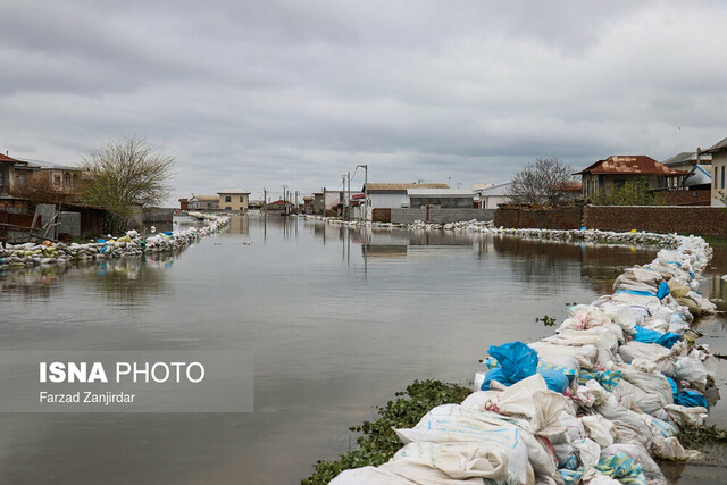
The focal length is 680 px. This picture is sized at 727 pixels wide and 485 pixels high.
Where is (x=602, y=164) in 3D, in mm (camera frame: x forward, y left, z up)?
(57500, -20254, 6639)

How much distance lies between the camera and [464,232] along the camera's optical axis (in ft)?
164

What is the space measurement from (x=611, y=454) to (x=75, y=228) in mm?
24230

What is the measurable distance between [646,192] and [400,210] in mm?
22439

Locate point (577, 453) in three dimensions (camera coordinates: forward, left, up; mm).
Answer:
(4285, -1352, -1334)

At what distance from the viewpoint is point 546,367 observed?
5398 millimetres

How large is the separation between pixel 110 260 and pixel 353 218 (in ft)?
194

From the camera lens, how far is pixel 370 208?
74.5 metres

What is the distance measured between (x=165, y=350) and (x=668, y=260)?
12.2 m

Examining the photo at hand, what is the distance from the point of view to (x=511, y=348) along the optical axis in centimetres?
520

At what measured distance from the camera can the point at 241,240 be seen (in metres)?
34.2

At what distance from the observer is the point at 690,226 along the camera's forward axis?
3628 centimetres

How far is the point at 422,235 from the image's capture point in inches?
1665

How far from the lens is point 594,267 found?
1953 cm

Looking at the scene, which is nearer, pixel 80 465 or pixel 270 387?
pixel 80 465

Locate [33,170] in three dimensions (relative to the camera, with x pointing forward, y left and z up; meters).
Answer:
(58.94, 28.65, 6.21)

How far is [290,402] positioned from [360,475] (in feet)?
8.09

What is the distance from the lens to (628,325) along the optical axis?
25.3ft

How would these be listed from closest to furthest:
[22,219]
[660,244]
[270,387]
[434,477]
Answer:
[434,477], [270,387], [22,219], [660,244]

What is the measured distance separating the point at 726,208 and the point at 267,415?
33.3m

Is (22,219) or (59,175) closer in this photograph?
(22,219)

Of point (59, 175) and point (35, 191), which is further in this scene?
point (59, 175)

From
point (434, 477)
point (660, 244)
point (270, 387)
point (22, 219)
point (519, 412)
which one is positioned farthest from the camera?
point (660, 244)
